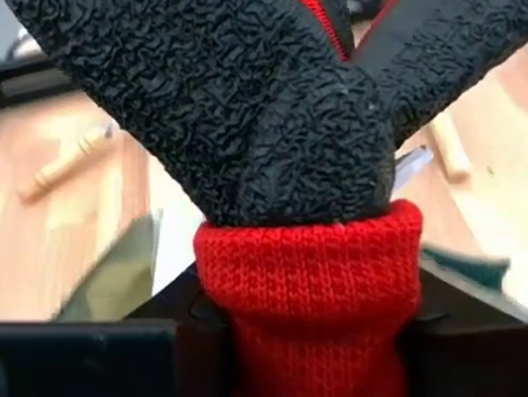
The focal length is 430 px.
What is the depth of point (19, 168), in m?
0.421
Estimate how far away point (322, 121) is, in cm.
6.0
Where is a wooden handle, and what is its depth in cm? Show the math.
Location: (50, 175)
Endpoints: (21, 198), (108, 129)
Apparent size = sqrt((108 - 21)^2 + (198 - 129)^2) = 111 px
Physical size ≈ 10.3 cm
Depth = focal length * physical size / apparent size = 430 * 10.3 / 111 = 39.9 cm
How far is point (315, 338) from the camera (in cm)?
6.0
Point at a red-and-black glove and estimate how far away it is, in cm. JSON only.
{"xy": [189, 26], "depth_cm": 6.0}
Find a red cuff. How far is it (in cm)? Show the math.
Location: (313, 284)
Endpoints: (212, 298), (418, 298)
Apparent size = 418 - 212 = 206 px
Physical size ≈ 3.0 cm
Depth = focal length * physical size / apparent size = 430 * 3.0 / 206 = 6.3 cm
